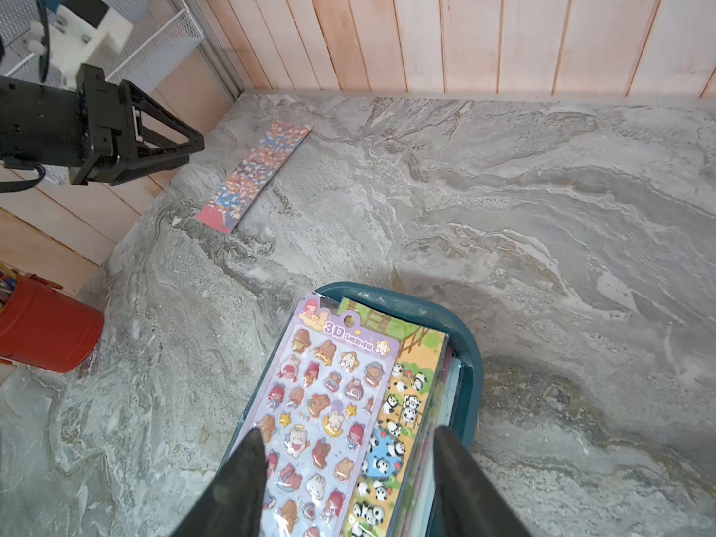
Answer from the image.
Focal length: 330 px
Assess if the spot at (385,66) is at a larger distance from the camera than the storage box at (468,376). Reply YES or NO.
YES
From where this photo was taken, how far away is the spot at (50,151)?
Roughly 235 mm.
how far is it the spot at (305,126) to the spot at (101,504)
543 mm or so.
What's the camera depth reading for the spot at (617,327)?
About 269 mm from the camera.
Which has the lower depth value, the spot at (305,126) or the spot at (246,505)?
The spot at (246,505), it seems.
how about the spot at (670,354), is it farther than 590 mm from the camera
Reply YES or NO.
NO
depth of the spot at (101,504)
346 mm, roughly.
